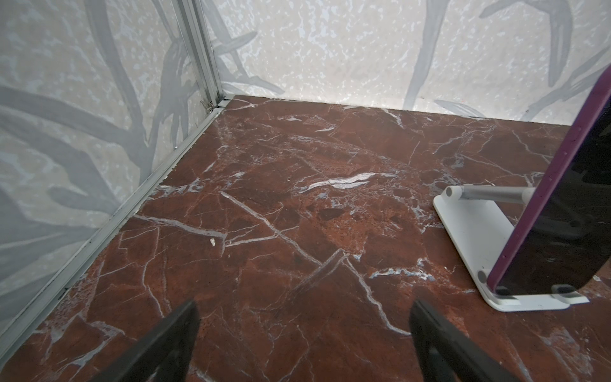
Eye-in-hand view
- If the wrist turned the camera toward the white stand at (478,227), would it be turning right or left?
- Right
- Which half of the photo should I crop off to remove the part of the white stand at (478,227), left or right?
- Right
